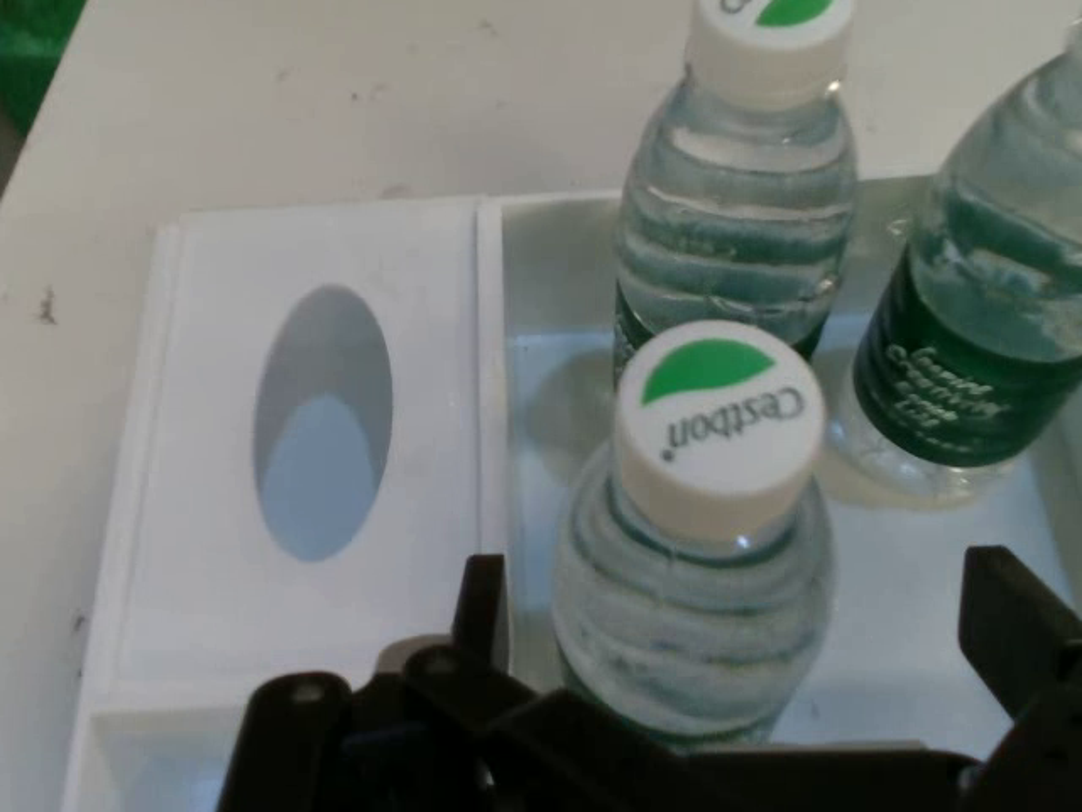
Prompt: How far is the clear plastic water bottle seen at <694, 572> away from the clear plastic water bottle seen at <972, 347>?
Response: 13.5 cm

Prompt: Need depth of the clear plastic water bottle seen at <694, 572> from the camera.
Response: 17.2 cm

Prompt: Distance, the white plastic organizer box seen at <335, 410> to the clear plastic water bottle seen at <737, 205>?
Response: 18.9 cm

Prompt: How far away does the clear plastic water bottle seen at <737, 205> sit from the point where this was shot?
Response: 23.4 cm

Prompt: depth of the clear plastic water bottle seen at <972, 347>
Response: 26.7 cm

